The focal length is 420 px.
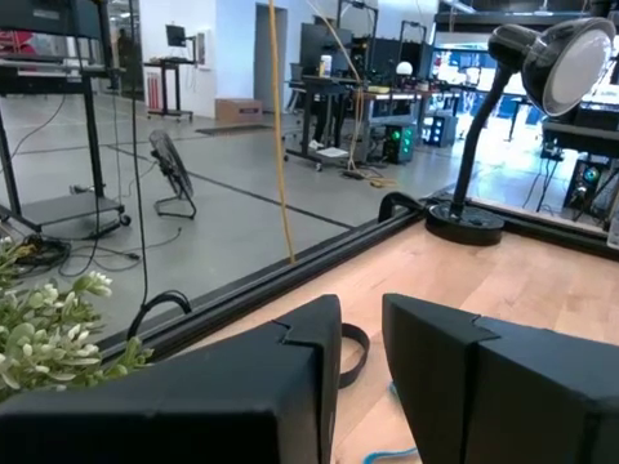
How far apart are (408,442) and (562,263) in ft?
1.47

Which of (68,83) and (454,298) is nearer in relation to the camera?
(454,298)

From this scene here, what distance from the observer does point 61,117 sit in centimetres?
429.6

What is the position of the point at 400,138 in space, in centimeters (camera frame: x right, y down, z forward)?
(101.7, -104.3, 466.0)

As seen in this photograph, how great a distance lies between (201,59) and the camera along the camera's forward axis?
206.98 inches

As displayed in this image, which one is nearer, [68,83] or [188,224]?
[68,83]

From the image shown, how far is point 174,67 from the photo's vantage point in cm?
507.7

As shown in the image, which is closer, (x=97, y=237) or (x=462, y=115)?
(x=97, y=237)

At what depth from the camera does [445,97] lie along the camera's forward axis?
5.01 meters

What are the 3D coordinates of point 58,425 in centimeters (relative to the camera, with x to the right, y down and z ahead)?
(-2.2, 1.7, 3.6)

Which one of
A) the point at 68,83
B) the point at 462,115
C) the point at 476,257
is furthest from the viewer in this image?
the point at 462,115

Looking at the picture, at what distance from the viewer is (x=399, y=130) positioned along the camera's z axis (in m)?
4.66

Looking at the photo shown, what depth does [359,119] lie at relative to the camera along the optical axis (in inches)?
172.20

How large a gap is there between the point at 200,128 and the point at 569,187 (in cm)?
416.3

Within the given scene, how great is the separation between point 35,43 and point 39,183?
1.05 metres

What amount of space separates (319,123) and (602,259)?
4.20 metres

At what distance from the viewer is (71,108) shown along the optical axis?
446.2 centimetres

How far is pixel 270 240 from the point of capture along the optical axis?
8.557ft

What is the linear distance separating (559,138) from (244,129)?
4904 millimetres

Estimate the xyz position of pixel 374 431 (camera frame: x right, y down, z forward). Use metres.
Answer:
(0.046, 0.140, 0.291)

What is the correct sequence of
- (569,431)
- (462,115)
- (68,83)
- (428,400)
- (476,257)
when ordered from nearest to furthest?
(569,431) → (428,400) → (476,257) → (68,83) → (462,115)

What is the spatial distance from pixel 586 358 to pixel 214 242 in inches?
99.23

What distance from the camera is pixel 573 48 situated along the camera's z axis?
51.8 cm
